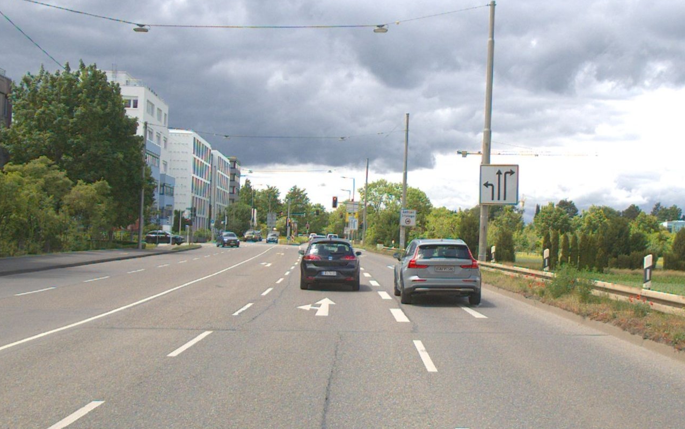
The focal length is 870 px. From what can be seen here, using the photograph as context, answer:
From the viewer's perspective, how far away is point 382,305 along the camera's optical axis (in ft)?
64.9

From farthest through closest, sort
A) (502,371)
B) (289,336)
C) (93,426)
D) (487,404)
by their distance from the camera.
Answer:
(289,336)
(502,371)
(487,404)
(93,426)

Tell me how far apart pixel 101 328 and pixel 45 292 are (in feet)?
29.5

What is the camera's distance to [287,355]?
11.1 meters

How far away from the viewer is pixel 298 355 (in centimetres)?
1131

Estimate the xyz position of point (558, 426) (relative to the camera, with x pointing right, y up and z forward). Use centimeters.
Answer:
(178, -166, 709)

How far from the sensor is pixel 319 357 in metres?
10.9

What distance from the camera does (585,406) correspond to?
7925 millimetres

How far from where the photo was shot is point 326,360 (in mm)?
10715

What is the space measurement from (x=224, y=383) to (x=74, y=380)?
1.56 metres

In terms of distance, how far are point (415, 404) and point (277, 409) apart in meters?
1.31

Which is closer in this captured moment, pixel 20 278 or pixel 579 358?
pixel 579 358

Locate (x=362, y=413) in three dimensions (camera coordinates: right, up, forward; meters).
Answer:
(0.18, -1.68, 7.67)

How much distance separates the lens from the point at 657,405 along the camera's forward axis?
8.01 metres

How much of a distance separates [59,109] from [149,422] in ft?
186

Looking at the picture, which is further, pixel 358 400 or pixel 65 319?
pixel 65 319

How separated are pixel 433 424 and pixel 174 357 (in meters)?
4.57

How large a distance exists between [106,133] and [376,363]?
53923 mm

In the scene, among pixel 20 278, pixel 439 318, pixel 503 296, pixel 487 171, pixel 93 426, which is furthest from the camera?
pixel 487 171

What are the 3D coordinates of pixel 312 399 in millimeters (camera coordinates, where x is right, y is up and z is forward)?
(-291, -1680, 8258)

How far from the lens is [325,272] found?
2399 centimetres

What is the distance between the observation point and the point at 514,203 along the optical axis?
1325 inches

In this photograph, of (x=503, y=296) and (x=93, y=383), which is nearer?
(x=93, y=383)
